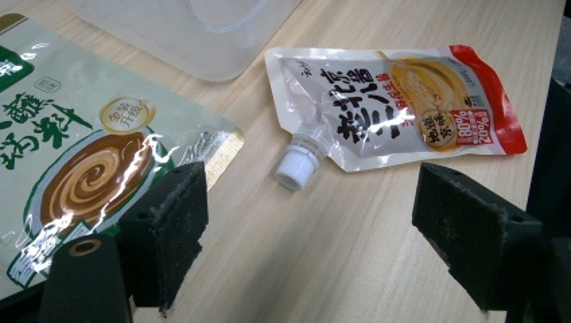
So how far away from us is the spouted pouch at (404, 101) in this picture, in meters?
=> approx. 0.179 meters
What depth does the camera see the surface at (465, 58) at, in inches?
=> approx. 8.4 inches
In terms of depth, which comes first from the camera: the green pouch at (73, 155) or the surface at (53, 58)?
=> the green pouch at (73, 155)
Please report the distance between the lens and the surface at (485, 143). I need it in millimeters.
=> approx. 184 millimeters
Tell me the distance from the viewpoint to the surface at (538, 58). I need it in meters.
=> approx. 0.239 meters
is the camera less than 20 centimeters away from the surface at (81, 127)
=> yes
